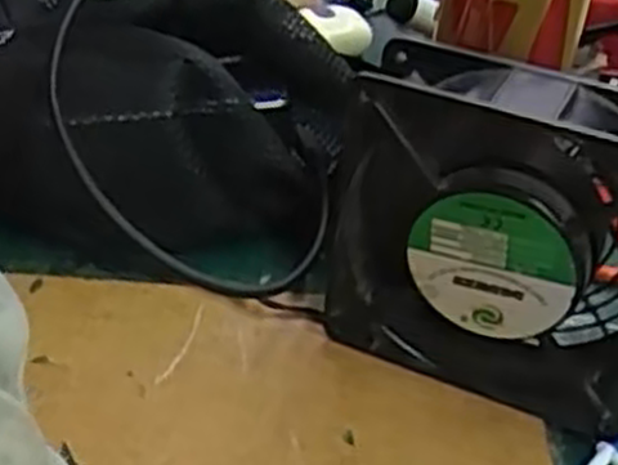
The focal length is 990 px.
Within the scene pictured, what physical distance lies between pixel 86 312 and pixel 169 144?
0.284 feet

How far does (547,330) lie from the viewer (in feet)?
1.159

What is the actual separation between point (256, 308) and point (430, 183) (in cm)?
10.5

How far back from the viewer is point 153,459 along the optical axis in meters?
0.350

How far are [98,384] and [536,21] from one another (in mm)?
222

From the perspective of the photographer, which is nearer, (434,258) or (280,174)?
(434,258)

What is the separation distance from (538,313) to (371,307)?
68 mm

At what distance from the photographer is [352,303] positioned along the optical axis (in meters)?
0.396

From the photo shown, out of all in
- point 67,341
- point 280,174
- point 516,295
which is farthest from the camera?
point 280,174

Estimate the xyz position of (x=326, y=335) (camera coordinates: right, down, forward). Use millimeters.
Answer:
(7, 42, 407)

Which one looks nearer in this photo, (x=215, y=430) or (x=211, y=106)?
(x=215, y=430)

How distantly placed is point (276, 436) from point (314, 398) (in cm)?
2.5

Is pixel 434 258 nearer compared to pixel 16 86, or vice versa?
pixel 434 258

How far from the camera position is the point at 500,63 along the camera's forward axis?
35.1cm

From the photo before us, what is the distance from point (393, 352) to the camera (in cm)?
39.6

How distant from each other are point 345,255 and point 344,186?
0.029m

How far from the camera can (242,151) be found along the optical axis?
438mm

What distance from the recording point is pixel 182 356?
0.388 metres

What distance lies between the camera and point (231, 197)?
451mm

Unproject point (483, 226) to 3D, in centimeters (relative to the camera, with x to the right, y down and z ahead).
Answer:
(6.0, -0.2, 34.6)

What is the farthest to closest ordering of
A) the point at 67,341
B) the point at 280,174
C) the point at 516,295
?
1. the point at 280,174
2. the point at 67,341
3. the point at 516,295

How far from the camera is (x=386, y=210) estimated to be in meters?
0.369

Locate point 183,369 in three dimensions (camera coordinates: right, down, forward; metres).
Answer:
(-0.049, 0.053, 0.385)
